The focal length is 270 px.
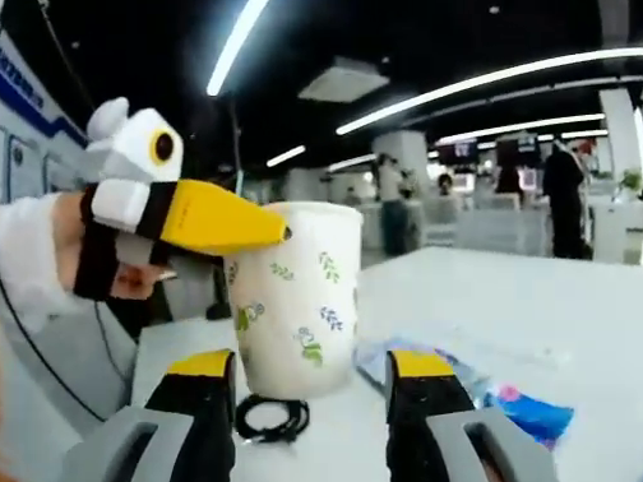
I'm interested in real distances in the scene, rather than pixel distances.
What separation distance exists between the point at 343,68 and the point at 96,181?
329.5 centimetres

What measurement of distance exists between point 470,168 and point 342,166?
2663 millimetres

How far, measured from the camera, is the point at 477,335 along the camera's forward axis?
0.426 metres

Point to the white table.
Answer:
(545, 302)

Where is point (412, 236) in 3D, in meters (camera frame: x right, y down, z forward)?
(1.265, -0.056, 3.602)

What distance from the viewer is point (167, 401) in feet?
0.182

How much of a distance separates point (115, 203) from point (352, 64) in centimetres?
343.6

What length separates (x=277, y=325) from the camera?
0.104 meters

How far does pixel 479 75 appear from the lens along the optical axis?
303.3 cm

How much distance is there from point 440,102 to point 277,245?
216.07 inches

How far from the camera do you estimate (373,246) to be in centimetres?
442.8

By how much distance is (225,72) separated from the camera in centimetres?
235.1

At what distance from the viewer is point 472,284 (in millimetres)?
662

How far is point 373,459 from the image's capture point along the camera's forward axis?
223mm

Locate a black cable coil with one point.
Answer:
[273,417]

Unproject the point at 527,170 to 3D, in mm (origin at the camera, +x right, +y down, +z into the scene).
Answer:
(2393, -780, 2368)

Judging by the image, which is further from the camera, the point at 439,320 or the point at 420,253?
the point at 420,253

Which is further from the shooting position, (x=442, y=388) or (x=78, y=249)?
(x=78, y=249)
